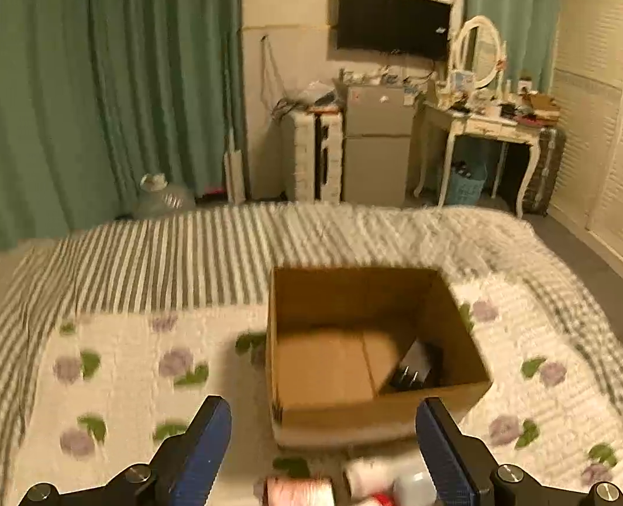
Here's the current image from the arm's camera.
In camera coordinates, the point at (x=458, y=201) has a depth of 2.21 meters.
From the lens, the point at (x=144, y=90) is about 1.96 meters away.
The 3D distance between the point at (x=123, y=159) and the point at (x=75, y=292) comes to 1.94 meters.
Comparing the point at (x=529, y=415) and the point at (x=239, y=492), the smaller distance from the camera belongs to the point at (x=239, y=492).
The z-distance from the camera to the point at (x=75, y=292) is 0.50 meters.
